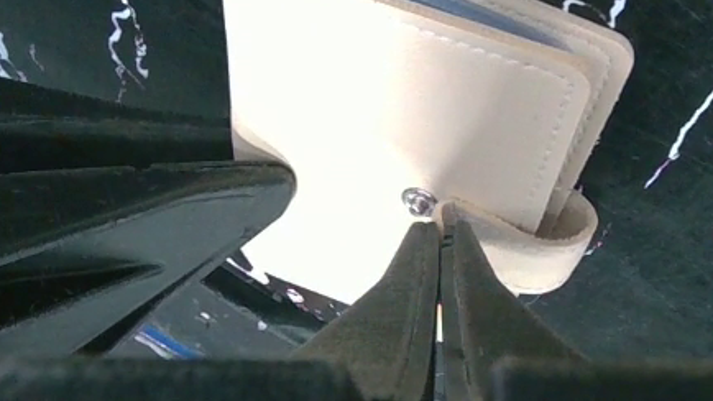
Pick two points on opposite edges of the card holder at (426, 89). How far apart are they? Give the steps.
Actual size ≈ 7.7 cm
Edges: (232, 85), (584, 163)
Apparent size = √((584 - 232)² + (163 - 85)²) = 361 px
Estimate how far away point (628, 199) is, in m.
0.153
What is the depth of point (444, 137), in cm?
14.3
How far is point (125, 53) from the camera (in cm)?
18.4
